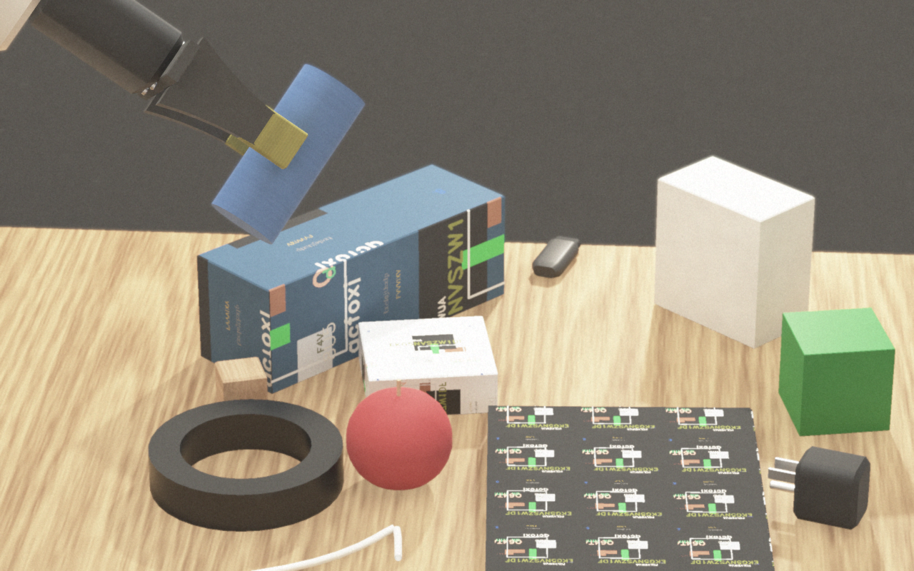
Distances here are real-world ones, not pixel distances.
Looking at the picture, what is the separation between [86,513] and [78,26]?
19.18 inches

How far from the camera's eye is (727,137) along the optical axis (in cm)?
450.1

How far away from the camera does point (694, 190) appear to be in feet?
6.414

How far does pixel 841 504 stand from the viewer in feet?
5.733

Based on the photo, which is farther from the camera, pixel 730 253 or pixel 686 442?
pixel 730 253

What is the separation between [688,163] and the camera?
4420 mm

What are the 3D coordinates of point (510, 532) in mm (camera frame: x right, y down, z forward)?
(29, 137, 1724)

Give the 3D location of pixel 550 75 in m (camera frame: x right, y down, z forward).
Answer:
(0.142, -0.318, 4.709)

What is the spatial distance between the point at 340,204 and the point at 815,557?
42.1 cm

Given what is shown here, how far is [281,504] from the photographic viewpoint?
1754 mm

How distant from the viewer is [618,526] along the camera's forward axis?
1730mm

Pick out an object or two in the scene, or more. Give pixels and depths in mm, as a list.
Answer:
- block (836, 371): 1838 mm
- box (351, 273): 1915 mm

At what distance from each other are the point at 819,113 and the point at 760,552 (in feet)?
9.592

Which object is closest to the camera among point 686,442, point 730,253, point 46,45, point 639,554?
point 639,554

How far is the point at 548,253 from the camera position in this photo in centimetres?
205.4

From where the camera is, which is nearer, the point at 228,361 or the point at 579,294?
the point at 228,361

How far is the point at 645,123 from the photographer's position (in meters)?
4.545

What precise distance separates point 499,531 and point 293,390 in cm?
23.1
